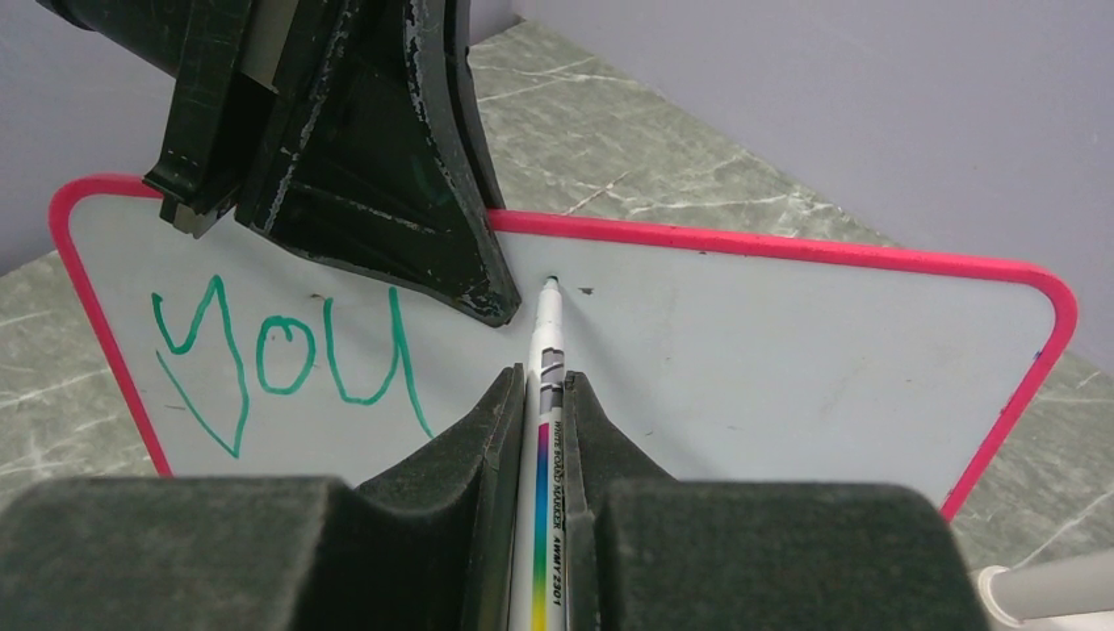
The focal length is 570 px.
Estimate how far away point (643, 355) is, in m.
0.205
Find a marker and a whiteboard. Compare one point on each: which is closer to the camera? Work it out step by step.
Marker: at (539, 519), depth ≈ 11.0 cm
Whiteboard: at (787, 358), depth ≈ 20.2 cm
Depths: 11.0 < 20.2
Answer: marker
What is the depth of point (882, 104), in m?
0.485
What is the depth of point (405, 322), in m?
0.205
